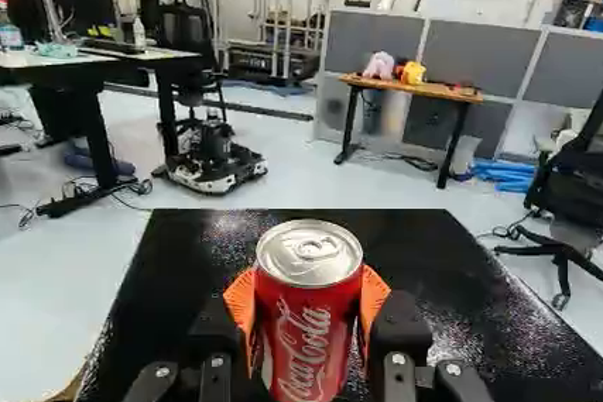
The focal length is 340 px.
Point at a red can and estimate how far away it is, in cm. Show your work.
Pixel: (311, 343)
Edges: (263, 314), (350, 314)
Size in the image = 350 − 263 = 87 px
Real size ≈ 4.4 cm
Depth = focal length × real size ÷ size in the image = 340 × 4.4 ÷ 87 = 17.2 cm
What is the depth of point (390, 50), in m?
2.82
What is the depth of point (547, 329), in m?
0.35
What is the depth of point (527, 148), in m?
2.93
